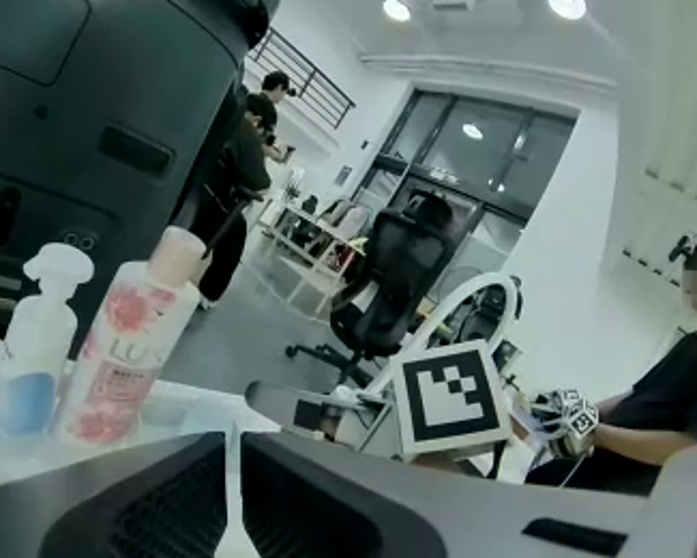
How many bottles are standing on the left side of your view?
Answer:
There are two bottles on the left.
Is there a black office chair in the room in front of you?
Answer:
Yes, a black office chair stands in the room.
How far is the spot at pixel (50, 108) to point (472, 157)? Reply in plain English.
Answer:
The actual distance between the spot at pixel (50, 108) and point (472, 157) is close to 6.22 meters.
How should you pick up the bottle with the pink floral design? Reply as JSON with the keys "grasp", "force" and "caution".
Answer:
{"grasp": "close the jaws around the sides of the bottle's body", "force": "gentle but firm", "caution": "avoid squeezing hard or tipping it, as it may hold liquid"}
